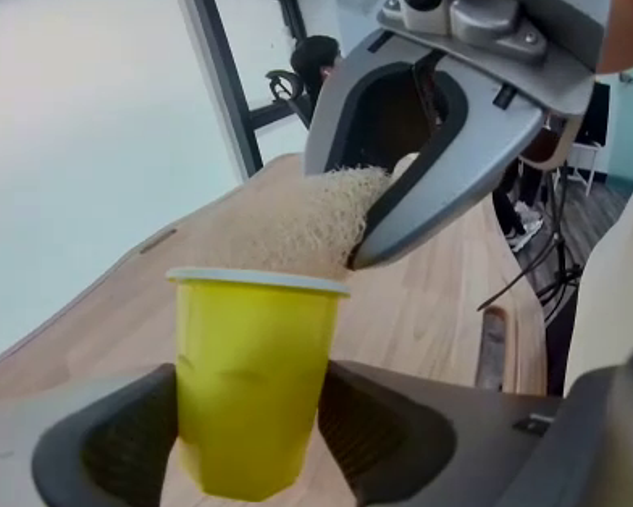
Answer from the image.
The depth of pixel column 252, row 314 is six centimetres.
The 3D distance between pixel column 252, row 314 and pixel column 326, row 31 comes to one hundred ninety-six centimetres.
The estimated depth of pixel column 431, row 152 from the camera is nine centimetres.
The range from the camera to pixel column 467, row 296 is thirty centimetres.
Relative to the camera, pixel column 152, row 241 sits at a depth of fifty-two centimetres.
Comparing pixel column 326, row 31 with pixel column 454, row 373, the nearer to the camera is pixel column 454, row 373.
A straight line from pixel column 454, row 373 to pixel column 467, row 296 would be eleven centimetres long.
